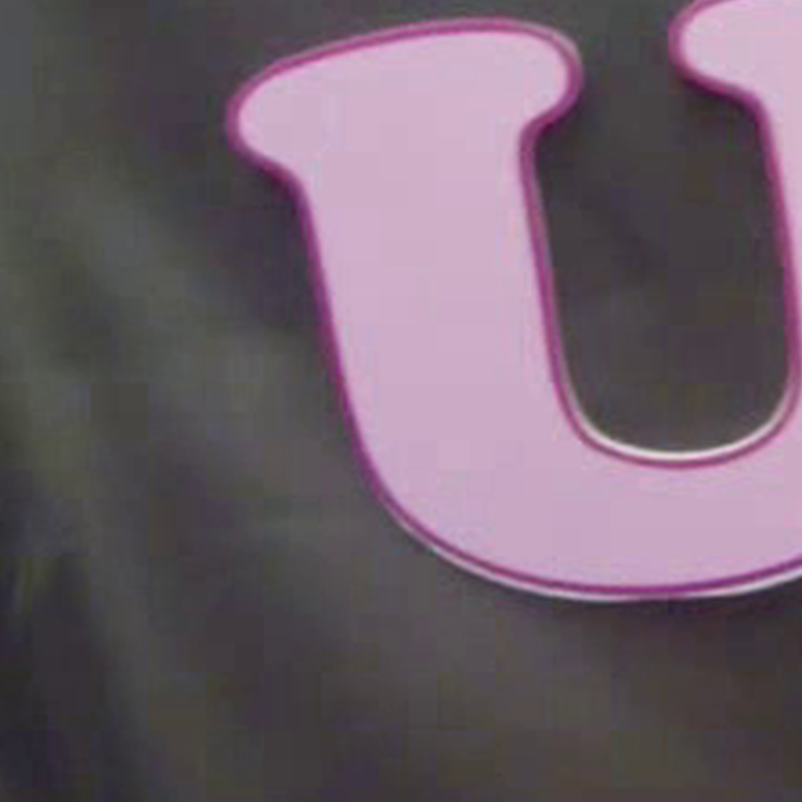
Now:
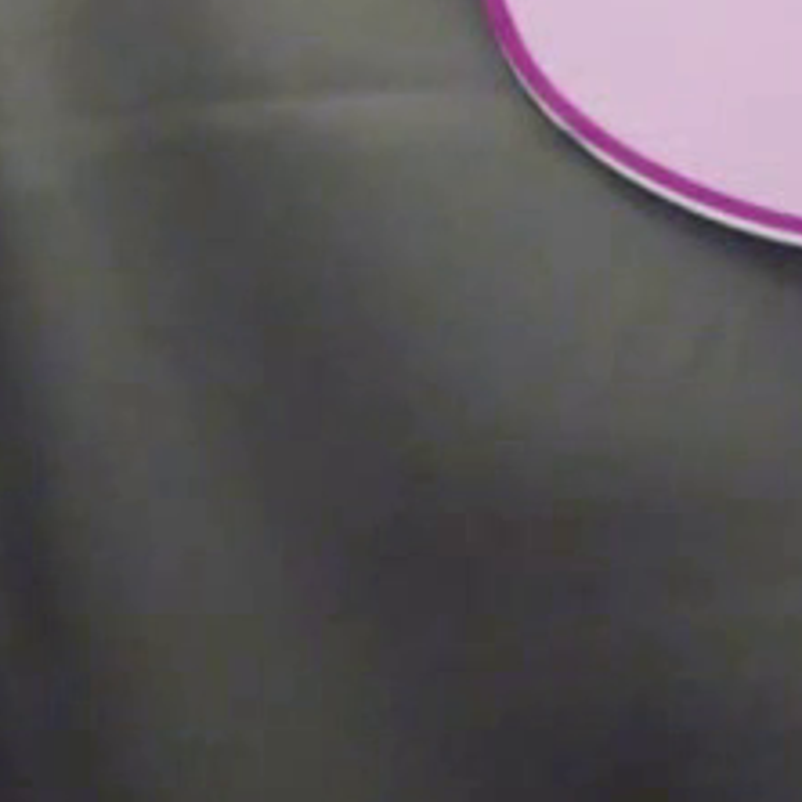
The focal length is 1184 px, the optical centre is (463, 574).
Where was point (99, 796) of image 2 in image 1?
out of view
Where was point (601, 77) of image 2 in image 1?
[433, 504]
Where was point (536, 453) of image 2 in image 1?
[424, 721]
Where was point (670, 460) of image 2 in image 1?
[501, 721]
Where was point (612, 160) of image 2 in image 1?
[448, 555]
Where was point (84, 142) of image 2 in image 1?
[143, 550]
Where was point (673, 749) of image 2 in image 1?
out of view
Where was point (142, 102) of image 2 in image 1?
[175, 527]
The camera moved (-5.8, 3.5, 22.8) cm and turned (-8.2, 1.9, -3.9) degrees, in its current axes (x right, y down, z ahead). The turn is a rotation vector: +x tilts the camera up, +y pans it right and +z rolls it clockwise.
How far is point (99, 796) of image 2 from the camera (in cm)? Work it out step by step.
In image 1: out of view, so can't triangulate
Depth ≈ 37.5 cm
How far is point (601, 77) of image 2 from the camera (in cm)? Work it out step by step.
In image 1: (433, 504)
Lens distortion: too large to triangulate
Depth ≈ 26.8 cm
